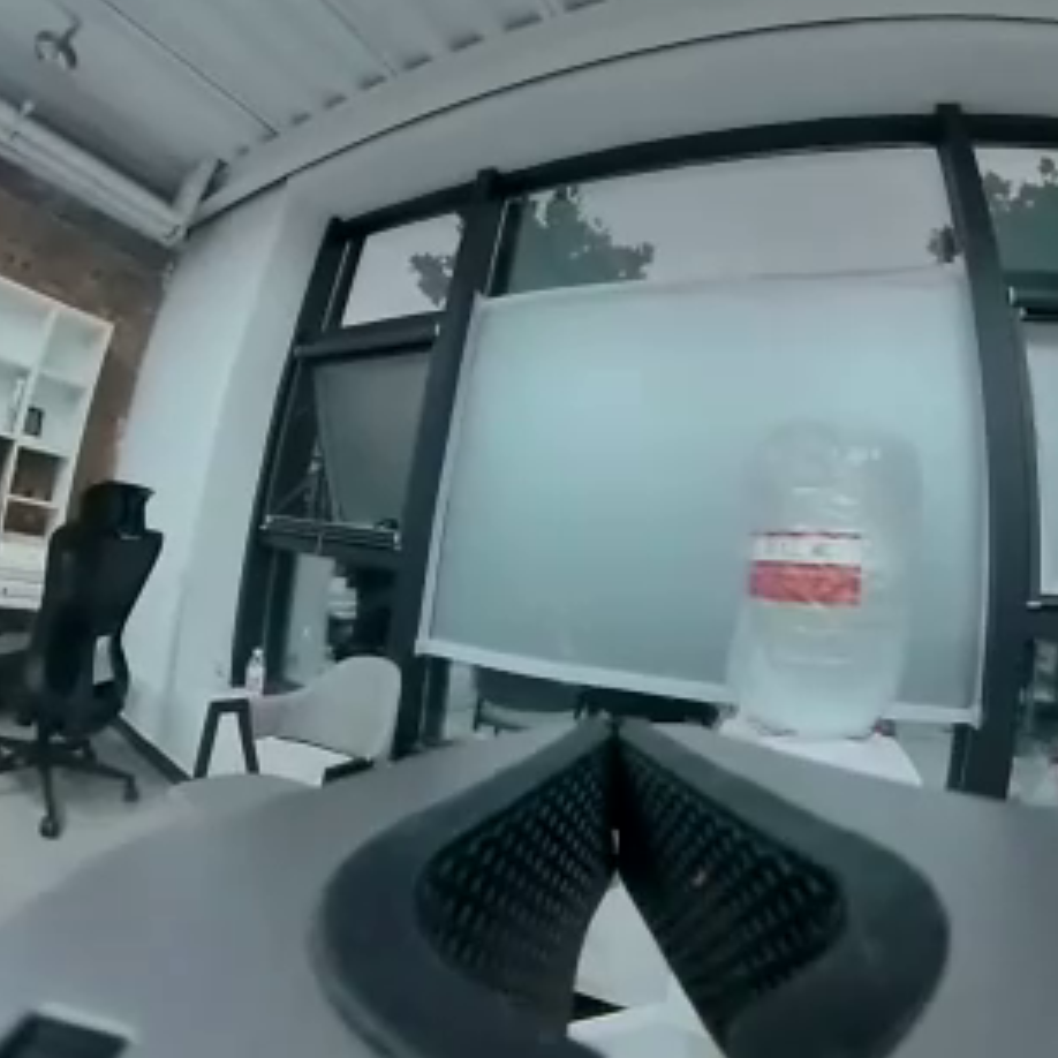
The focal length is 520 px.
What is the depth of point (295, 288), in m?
2.089
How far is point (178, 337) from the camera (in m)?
2.116
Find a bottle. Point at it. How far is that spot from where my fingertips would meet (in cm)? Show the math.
Where the fingertips would meet: at (640, 705), depth ≈ 11.0 cm
Bottle: at (817, 651), depth ≈ 66.7 cm
Ahead = object depth − fingertip depth = 66.7 − 11.0 = 55.7 cm
Right of the fingertips ≈ 28.5 cm
Down from the fingertips ≈ 20.3 cm
Distance = √(ahead² + right² + down²) = √(55.7² + 28.5² + 20.3²) = 65.8 cm
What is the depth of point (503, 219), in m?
1.929
